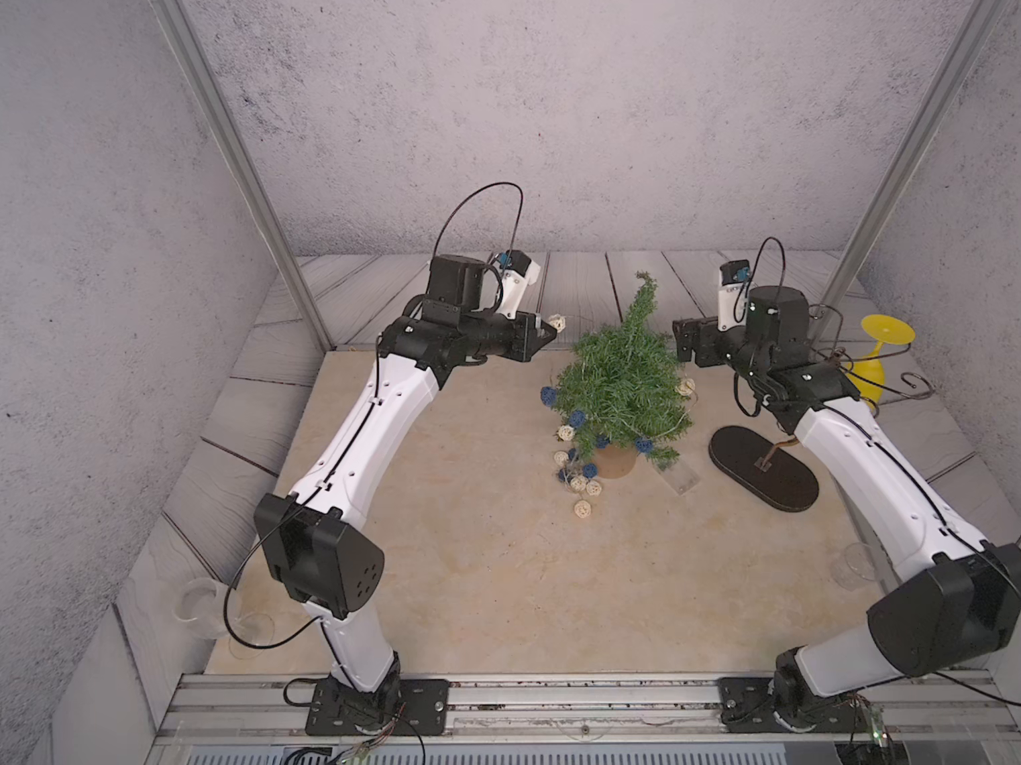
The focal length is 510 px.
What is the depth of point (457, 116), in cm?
87.9
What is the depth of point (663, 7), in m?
0.76
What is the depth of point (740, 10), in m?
0.76
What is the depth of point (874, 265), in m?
1.03
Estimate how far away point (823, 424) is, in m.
0.52
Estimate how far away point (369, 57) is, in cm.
80.7
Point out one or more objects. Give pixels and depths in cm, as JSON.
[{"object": "aluminium mounting rail", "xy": [491, 715], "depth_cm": 74.3}]
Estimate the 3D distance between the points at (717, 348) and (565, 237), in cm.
48.1
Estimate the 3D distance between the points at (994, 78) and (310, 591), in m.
1.14
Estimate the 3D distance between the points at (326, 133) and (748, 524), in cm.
104.1
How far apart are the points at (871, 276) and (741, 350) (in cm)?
59.7
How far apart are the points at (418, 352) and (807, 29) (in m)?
0.78
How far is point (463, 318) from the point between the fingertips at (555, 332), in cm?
17.3
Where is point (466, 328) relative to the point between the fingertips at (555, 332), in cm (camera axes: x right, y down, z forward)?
-11.6, 0.7, -13.0
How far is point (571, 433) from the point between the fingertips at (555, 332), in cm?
20.8
